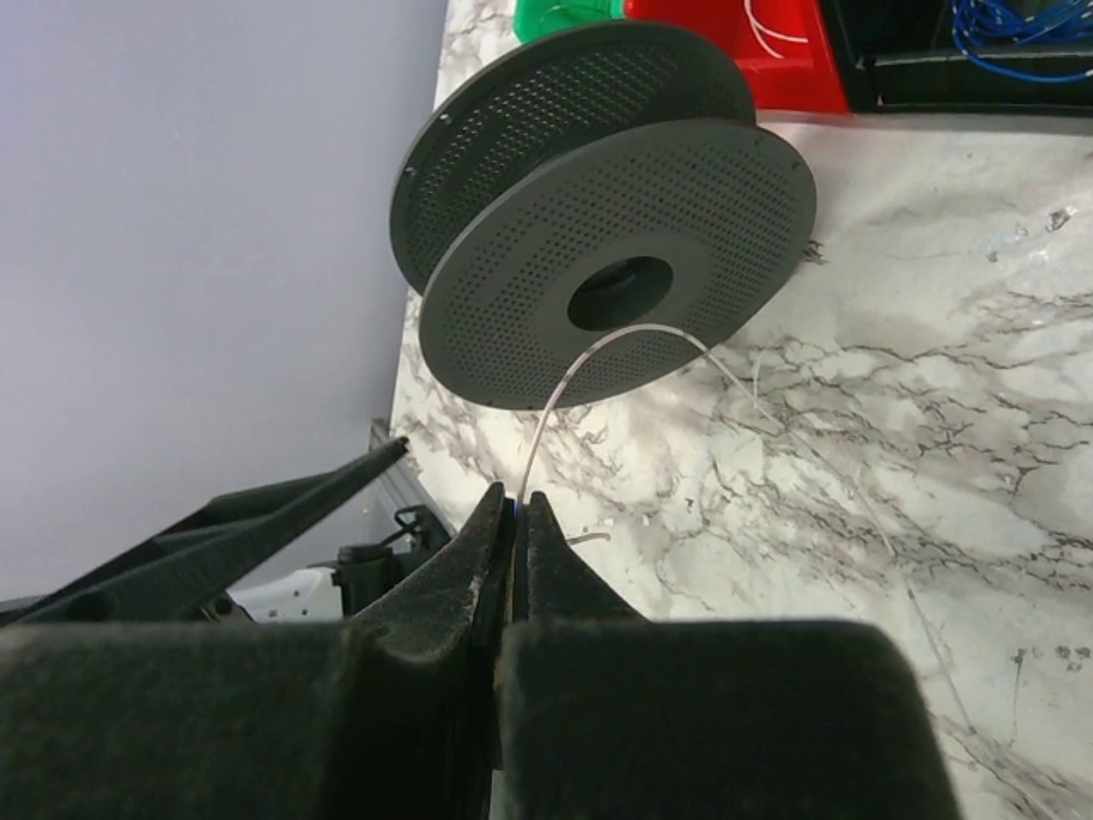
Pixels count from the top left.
Q: What's the range from the camera to the spool at pixel (593,188)?
A: about 25.3 cm
Q: Give your best guess for how wide the spool at pixel (593,188) is.
A: about 18.3 cm
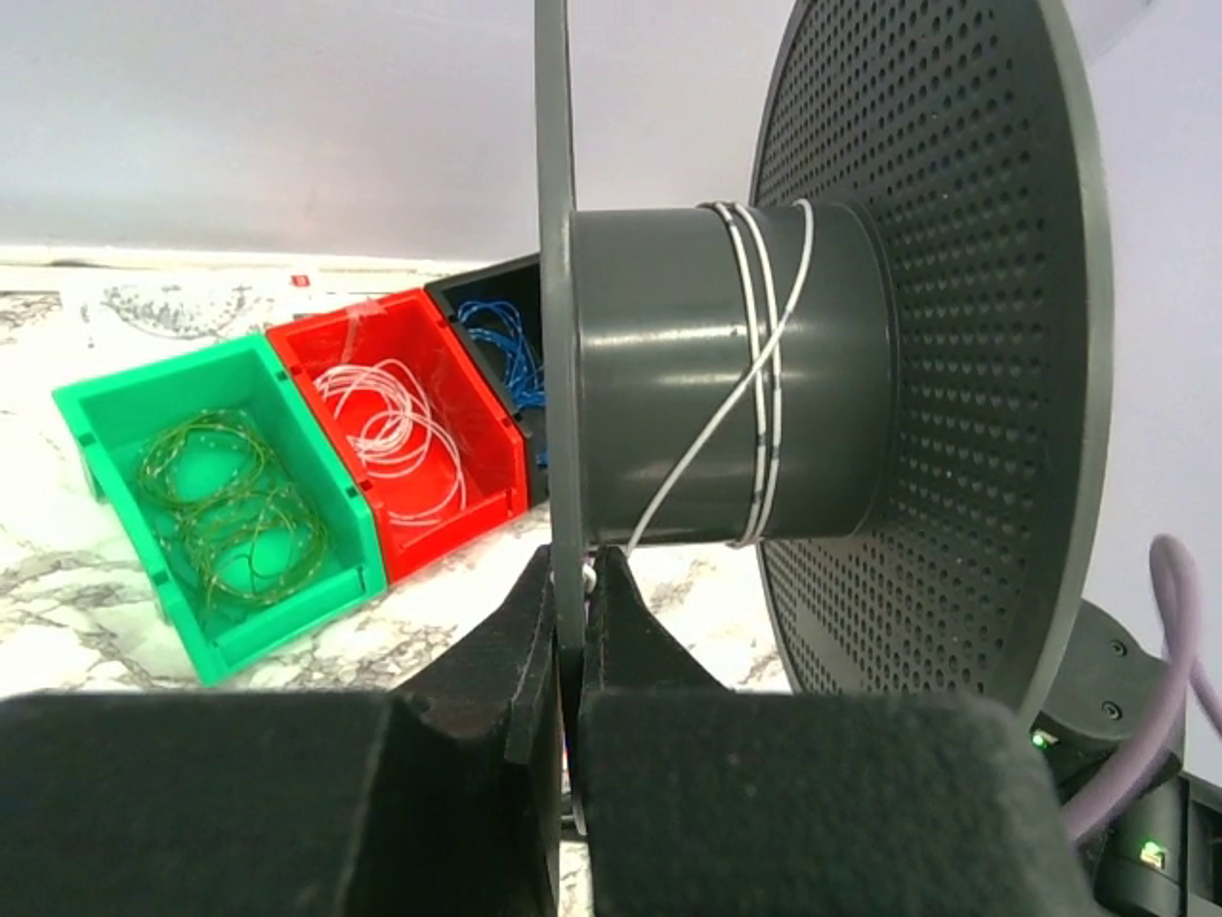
Q: What's the range from the camera to the dark grey perforated plastic spool at pixel (944,113)?
A: about 12.3 cm
Q: Give your best guess for how wide the green plastic bin at pixel (117,415) is.
A: about 12.0 cm
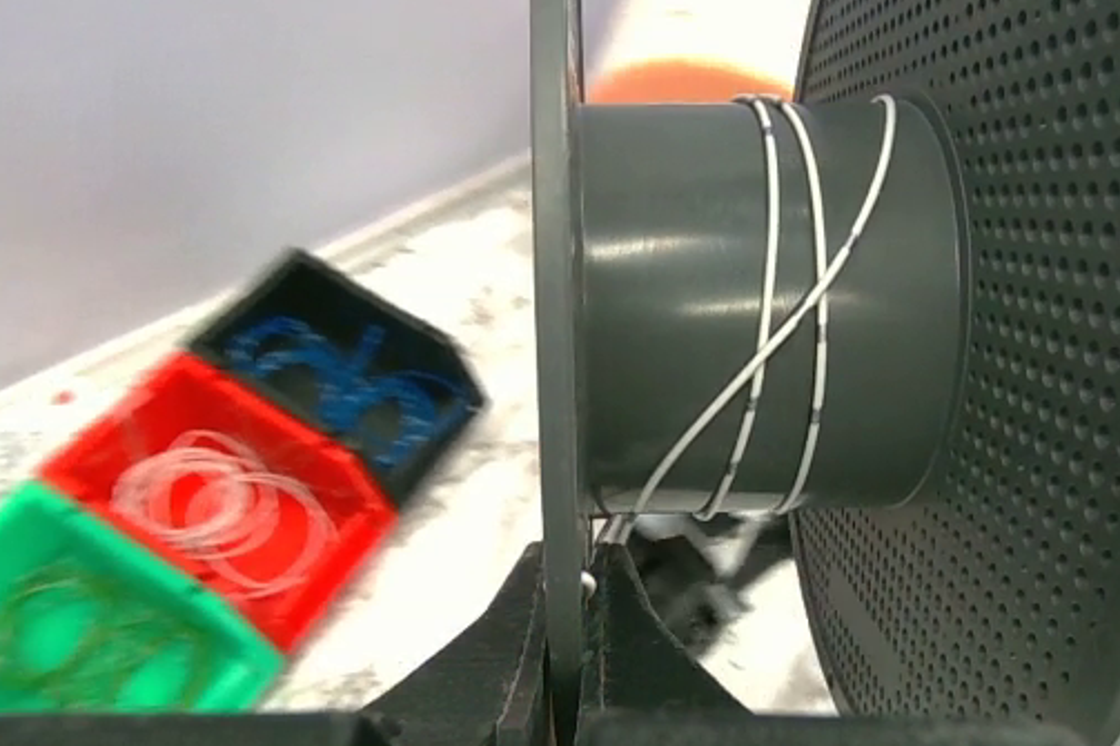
Q: What's the range from the camera to the red plastic bin at pixel (183,395)?
A: about 59.2 cm
